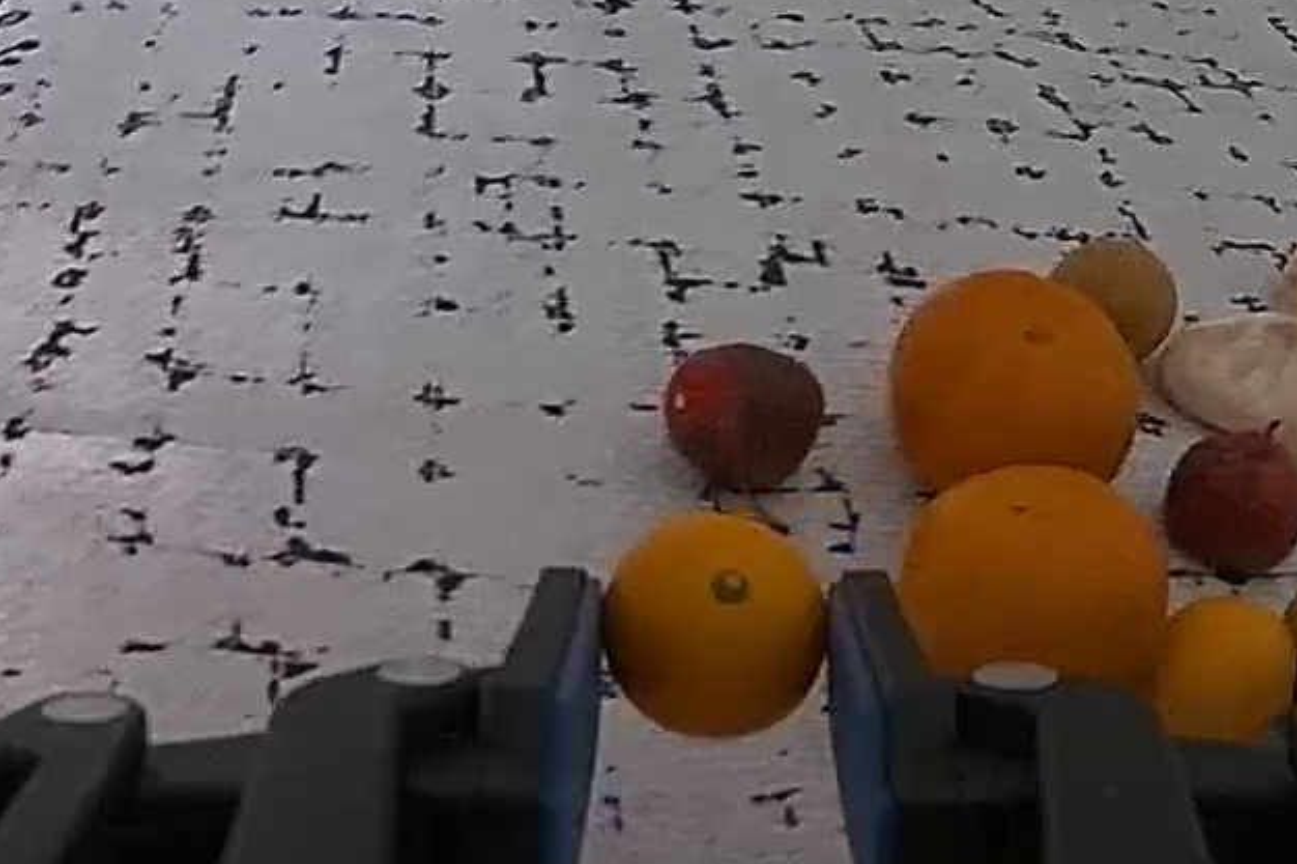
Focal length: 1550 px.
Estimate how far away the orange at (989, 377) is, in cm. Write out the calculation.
Real span ~ 4.0 cm
Edges: (889, 384), (1137, 368)
Apparent span = sqrt((1137 - 889)**2 + (384 - 368)**2) = 249 px
Depth = focal length * real span / apparent span = 1550 * 4.0 / 249 = 24.9 cm
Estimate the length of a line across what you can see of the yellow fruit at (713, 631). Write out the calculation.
Real span ~ 2.2 cm
Edges: (713, 514), (713, 736)
Apparent span = 736 - 514 = 222 px
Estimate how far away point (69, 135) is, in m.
0.297
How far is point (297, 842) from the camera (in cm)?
7.7
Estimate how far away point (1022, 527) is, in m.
0.207
